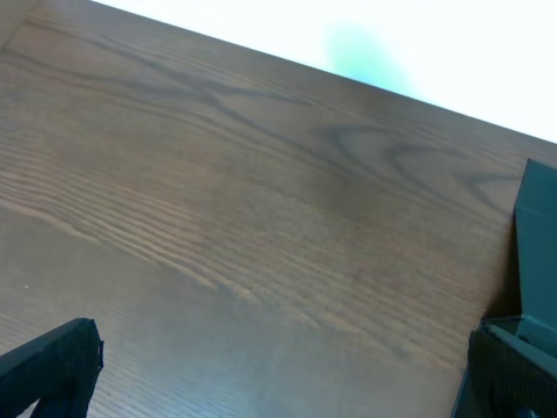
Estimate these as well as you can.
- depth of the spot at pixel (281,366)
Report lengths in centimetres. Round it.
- Depth: 43 cm.
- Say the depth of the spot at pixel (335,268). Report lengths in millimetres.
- Depth: 472 mm.
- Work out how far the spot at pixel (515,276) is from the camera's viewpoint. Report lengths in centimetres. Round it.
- The camera is 47 cm from the spot at pixel (515,276).
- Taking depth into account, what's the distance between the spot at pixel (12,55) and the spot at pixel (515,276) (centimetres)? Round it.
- The distance is about 79 cm.
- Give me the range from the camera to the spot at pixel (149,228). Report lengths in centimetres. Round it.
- The depth is 49 cm.
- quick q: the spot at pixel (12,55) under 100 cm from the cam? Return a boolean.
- True
